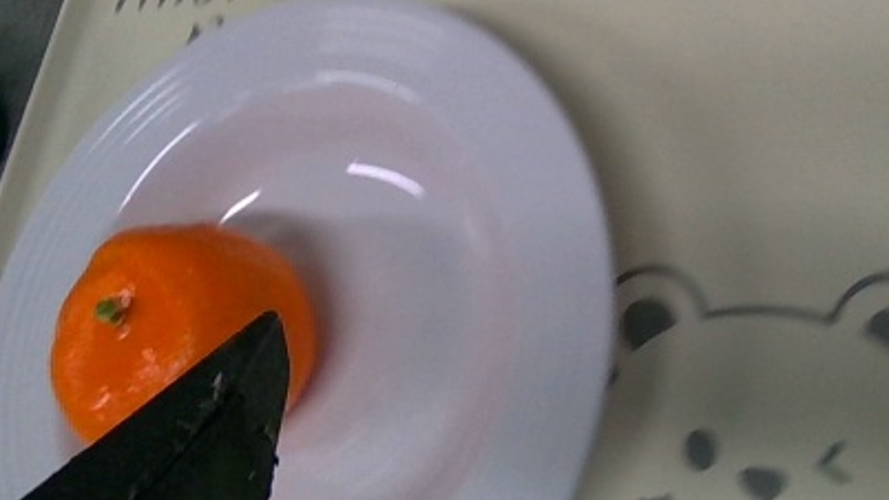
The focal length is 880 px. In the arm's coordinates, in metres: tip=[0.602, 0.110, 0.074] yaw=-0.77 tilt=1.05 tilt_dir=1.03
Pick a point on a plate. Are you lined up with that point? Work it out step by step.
Plate: at (492, 264)
Where the gripper would land if lowered vertically: (798, 486)
Gap right in the picture ≈ -0.088 m
Gap up in the picture ≈ 0.069 m
Picture right, in the arm's axes = (cos(yaw), sin(yaw)) = (cos(-0.77), sin(-0.77)) = (0.718, -0.696)
Picture up, in the arm's axes = (-sin(yaw), cos(yaw)) = (0.696, 0.718)
Move = gap right × picture right + gap up × picture up = -0.088 × (0.718, -0.696) + 0.069 × (0.696, 0.718) = (-0.015, 0.111) m
New position = tip + move = (0.602, 0.110) + (-0.015, 0.111) = (0.587, 0.221) m
Length of the move = √((-0.015)² + 0.111²) = 0.112 m
Lined up (within 0.02 m)? 0.112 ≥ 0.02, so no
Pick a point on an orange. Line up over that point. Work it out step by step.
Orange: at (147, 315)
Where the gripper would land if lowered vertically: (798, 486)
Gap right in the picture ≈ -0.165 m
Gap up in the picture ≈ 0.042 m
Picture right, in the arm's axes = (cos(yaw), sin(yaw)) = (cos(-0.77), sin(-0.77)) = (0.718, -0.696)
Picture up, in the arm's axes = (-sin(yaw), cos(yaw)) = (0.696, 0.718)
Move = gap right × picture right + gap up × picture up = -0.165 × (0.718, -0.696) + 0.042 × (0.696, 0.718) = (-0.089, 0.145) m
New position = tip + move = (0.602, 0.110) + (-0.089, 0.145) = (0.513, 0.255) m
Length of the move = √((-0.089)² + 0.145²) = 0.170 m
Lined up already (within 0.02 m)? 0.170 ≥ 0.02, so no
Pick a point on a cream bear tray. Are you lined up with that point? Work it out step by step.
Cream bear tray: at (821, 40)
Where the gripper would land if lowered vertically: (798, 486)
Gap right in the picture ≈ 0.023 m
Gap up in the picture ≈ 0.130 m
Picture right, in the arm's axes = (cos(yaw), sin(yaw)) = (cos(-0.77), sin(-0.77)) = (0.718, -0.696)
Picture up, in the arm's axes = (-sin(yaw), cos(yaw)) = (0.696, 0.718)
Move = gap right × picture right + gap up × picture up = 0.023 × (0.718, -0.696) + 0.130 × (0.696, 0.718) = (0.107, 0.077) m
New position = tip + move = (0.602, 0.110) + (0.107, 0.077) = (0.709, 0.187) m
Length of the move = √(0.107² + 0.077²) = 0.132 m
Lined up (within 0.02 m)? 0.132 ≥ 0.02, so no
